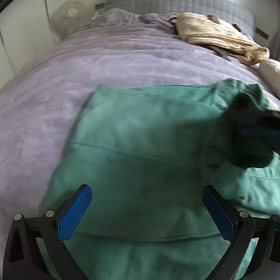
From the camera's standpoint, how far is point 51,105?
0.204m

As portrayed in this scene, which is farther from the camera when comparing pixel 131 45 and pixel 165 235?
pixel 131 45

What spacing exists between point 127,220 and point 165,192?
50 millimetres

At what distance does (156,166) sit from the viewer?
14.5 cm

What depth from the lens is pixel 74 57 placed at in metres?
0.343

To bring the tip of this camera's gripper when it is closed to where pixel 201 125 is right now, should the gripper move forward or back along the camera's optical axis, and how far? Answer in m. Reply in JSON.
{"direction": "forward", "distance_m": 0.038}

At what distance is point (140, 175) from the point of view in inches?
5.56

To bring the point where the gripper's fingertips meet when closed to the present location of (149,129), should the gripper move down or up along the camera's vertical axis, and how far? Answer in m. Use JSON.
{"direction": "up", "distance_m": 0.055}

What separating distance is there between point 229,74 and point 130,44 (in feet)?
1.127

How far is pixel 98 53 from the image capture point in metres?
0.344

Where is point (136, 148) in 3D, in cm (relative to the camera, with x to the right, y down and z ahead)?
(-0.4, 0.9, 15.2)

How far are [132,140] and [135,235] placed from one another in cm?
10.5

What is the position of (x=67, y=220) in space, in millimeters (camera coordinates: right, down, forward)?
(-47, 50, 65)

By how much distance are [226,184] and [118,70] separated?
290 millimetres

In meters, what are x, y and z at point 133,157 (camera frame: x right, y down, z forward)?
(-0.008, 0.019, 0.149)

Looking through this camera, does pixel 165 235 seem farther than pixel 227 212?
Yes

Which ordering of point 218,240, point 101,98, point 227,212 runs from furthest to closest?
point 101,98 > point 218,240 > point 227,212

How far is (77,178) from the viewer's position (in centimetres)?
13.4

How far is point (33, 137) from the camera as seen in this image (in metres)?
0.168

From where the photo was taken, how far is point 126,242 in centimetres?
10.3

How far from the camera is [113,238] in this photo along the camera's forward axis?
10.4cm

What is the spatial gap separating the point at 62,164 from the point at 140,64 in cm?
27.2

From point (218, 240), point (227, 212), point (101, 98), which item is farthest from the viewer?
point (101, 98)

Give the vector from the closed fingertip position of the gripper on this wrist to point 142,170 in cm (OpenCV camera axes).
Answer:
(-0.2, -0.8, 1.5)

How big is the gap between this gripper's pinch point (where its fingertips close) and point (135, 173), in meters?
0.018

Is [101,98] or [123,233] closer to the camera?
[123,233]

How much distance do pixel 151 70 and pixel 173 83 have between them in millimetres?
73
